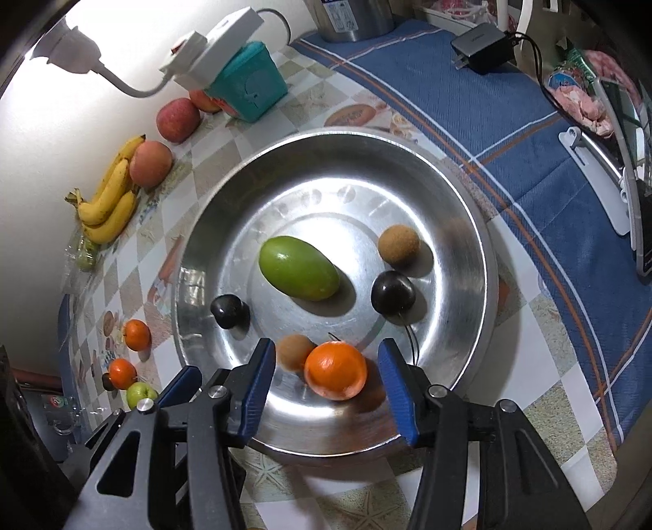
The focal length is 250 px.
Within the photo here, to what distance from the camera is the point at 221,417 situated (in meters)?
0.07

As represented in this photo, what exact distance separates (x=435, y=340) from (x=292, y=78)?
34.8cm

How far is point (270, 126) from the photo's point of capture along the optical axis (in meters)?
0.24

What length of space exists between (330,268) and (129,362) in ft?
0.94

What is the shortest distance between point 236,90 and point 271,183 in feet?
0.43

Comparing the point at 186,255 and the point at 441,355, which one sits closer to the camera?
the point at 441,355

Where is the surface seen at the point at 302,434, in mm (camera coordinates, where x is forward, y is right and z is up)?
(141, -15, -100)

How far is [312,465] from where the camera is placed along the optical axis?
4.73 inches

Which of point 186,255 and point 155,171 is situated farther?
point 155,171

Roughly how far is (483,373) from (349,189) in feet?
0.53

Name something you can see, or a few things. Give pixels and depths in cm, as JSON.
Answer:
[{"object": "orange", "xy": [335, 370], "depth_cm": 12.8}, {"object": "brown fruit", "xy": [294, 351], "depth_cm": 15.1}, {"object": "metal bowl", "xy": [468, 228], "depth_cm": 12.4}]

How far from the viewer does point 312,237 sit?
0.19 meters

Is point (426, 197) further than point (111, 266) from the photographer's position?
No

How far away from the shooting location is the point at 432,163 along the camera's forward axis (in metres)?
0.13

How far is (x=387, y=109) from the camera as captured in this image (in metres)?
0.19

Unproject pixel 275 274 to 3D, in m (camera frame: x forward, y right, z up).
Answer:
(0.155, -0.031, 0.003)

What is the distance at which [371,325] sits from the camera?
159 mm

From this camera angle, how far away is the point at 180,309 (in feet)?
0.60
